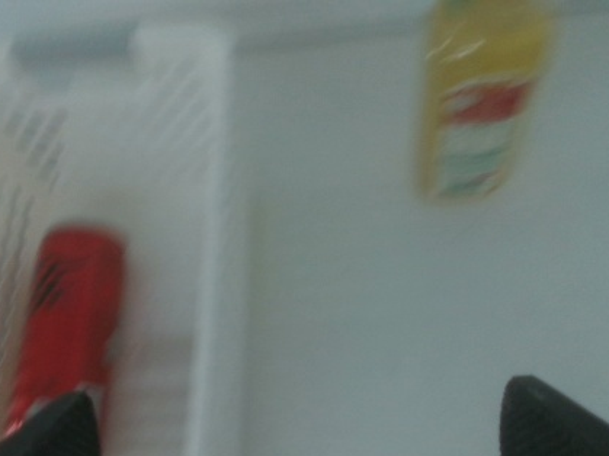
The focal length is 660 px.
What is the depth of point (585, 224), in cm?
43.0
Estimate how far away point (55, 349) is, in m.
0.39
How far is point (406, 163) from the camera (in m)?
0.47
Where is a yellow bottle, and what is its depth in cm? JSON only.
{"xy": [490, 34], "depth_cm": 31.0}
